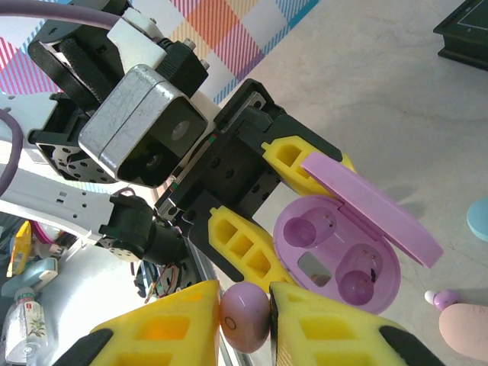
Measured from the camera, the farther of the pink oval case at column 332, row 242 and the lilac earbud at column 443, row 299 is the lilac earbud.
